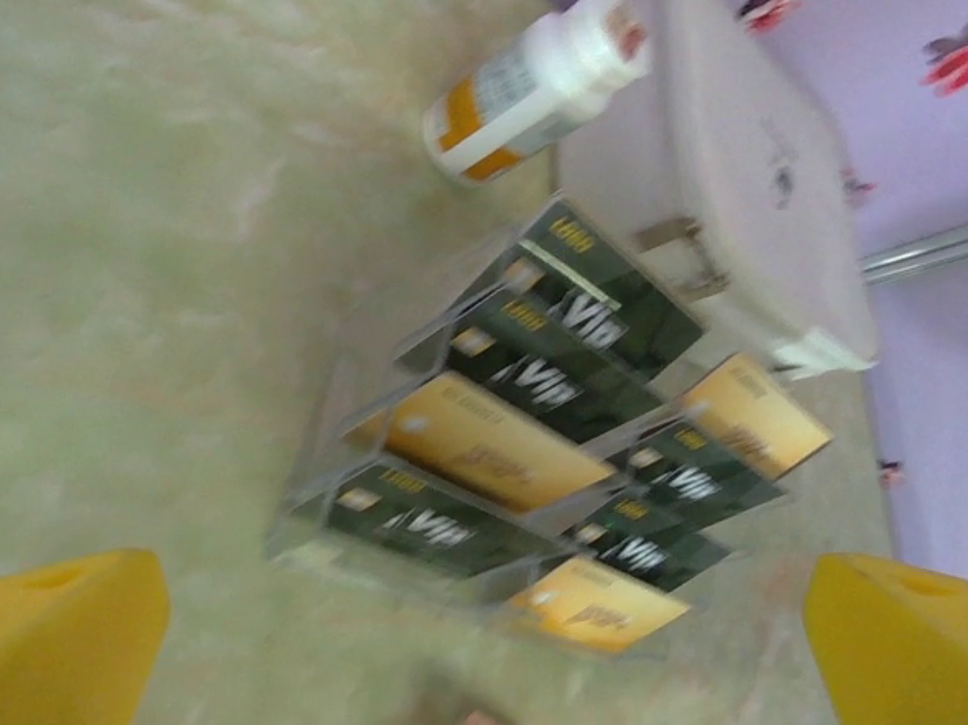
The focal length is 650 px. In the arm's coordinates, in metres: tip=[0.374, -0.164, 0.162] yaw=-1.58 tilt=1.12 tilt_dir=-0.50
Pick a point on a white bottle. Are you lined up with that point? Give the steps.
White bottle: pixel (551, 83)
Going straight down, the gripper lands at: (149, 575)
Gap right in the image ≈ 0.095 m
Gap up in the image ≈ 0.200 m
Image right, in the arm's axes = (cos(yaw), sin(yaw)) = (cos(-1.58), sin(-1.58)) = (-0.009, -1.000)
Image up, in the arm's axes = (-sin(yaw), cos(yaw)) = (1.000, -0.009)
Move = gap right × image right + gap up × image up = 0.095 × (-0.009, -1.000) + 0.200 × (1.000, -0.009) = (0.199, -0.097) m
Target = tip + move = (0.374, -0.164) + (0.199, -0.097) = (0.573, -0.261) m
Distance to move = √(0.199² + (-0.097)²) = 0.221 m
Lined up (within 0.02 m)? 0.221 ≥ 0.02, so no
